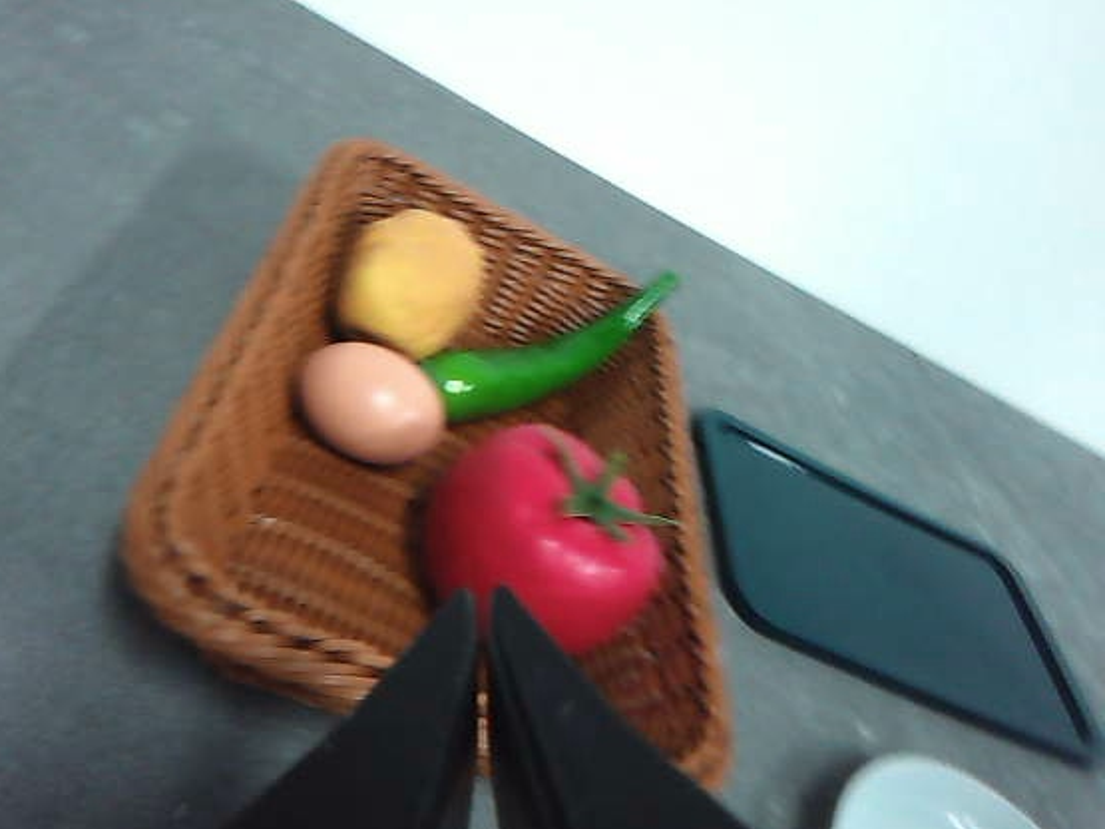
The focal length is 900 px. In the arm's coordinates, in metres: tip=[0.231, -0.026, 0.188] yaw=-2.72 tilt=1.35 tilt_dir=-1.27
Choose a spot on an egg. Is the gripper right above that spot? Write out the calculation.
Egg: at (371, 403)
Spot straight below the gripper: below the image
Gap right in the image ≈ 0.010 m
Gap up in the image ≈ 0.192 m
Image right, in the arm's axes = (cos(yaw), sin(yaw)) = (cos(-2.72), sin(-2.72)) = (-0.912, -0.409)
Image up, in the arm's axes = (-sin(yaw), cos(yaw)) = (0.409, -0.912)
Move = gap right * image right + gap up * image up = 0.010 * (-0.912, -0.409) + 0.192 * (0.409, -0.912) = (0.069, -0.179) m
Target = tip + move = (0.231, -0.026) + (0.069, -0.179) = (0.300, -0.205) m
Distance to move = sqrt(0.069^2 + (-0.179)^2) = 0.192 m
Lined up (within 0.02 m)? 0.192 >= 0.02, so no
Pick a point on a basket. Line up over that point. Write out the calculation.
Basket: at (229, 515)
Spot straight below the gripper: below the image
Gap right in the image ≈ -0.024 m
Gap up in the image ≈ 0.140 m
Image right, in the arm's axes = (cos(yaw), sin(yaw)) = (cos(-2.72), sin(-2.72)) = (-0.912, -0.409)
Image up, in the arm's axes = (-sin(yaw), cos(yaw)) = (0.409, -0.912)
Move = gap right * image right + gap up * image up = -0.024 * (-0.912, -0.409) + 0.140 * (0.409, -0.912) = (0.079, -0.118) m
Target = tip + move = (0.231, -0.026) + (0.079, -0.118) = (0.310, -0.144) m
Distance to move = sqrt(0.079^2 + (-0.118)^2) = 0.142 m
Lined up before the move (within 0.02 m)? 0.142 >= 0.02, so no
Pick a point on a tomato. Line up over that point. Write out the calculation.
Tomato: at (544, 539)
Spot straight below the gripper: below the image
Gap right in the image ≈ 0.068 m
Gap up in the image ≈ 0.126 m
Image right, in the arm's axes = (cos(yaw), sin(yaw)) = (cos(-2.72), sin(-2.72)) = (-0.912, -0.409)
Image up, in the arm's axes = (-sin(yaw), cos(yaw)) = (0.409, -0.912)
Move = gap right * image right + gap up * image up = 0.068 * (-0.912, -0.409) + 0.126 * (0.409, -0.912) = (-0.010, -0.143) m
Target = tip + move = (0.231, -0.026) + (-0.010, -0.143) = (0.221, -0.169) m
Distance to move = sqrt((-0.010)^2 + (-0.143)^2) = 0.143 m
Lined up before the move (within 0.02 m)? 0.143 >= 0.02, so no
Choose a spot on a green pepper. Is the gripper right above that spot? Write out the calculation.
Green pepper: at (532, 361)
Spot straight below the gripper: below the image
Gap right in the image ≈ 0.083 m
Gap up in the image ≈ 0.270 m
Image right, in the arm's axes = (cos(yaw), sin(yaw)) = (cos(-2.72), sin(-2.72)) = (-0.912, -0.409)
Image up, in the arm's axes = (-sin(yaw), cos(yaw)) = (0.409, -0.912)
Move = gap right * image right + gap up * image up = 0.083 * (-0.912, -0.409) + 0.270 * (0.409, -0.912) = (0.035, -0.280) m
Target = tip + move = (0.231, -0.026) + (0.035, -0.280) = (0.266, -0.306) m
Distance to move = sqrt(0.035^2 + (-0.280)^2) = 0.282 m
Lined up (within 0.02 m)? 0.282 >= 0.02, so no
